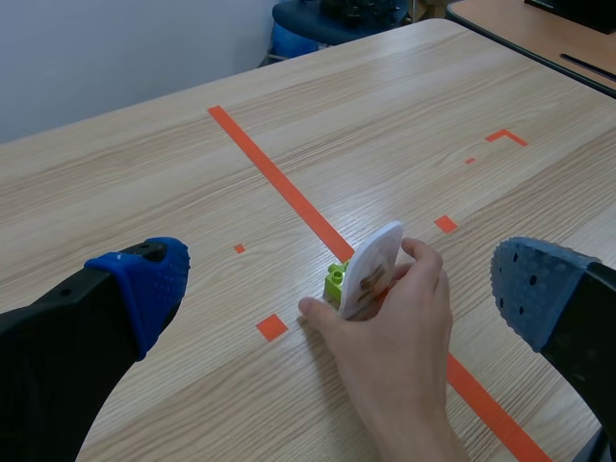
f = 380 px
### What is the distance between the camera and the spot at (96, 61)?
1047 millimeters.

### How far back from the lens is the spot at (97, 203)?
397 millimeters.

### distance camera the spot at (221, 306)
330 millimeters.

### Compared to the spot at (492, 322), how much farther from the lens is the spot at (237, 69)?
1242 millimeters.

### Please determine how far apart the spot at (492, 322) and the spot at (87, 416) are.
330 millimeters.

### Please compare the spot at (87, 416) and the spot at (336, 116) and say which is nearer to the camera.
The spot at (87, 416).

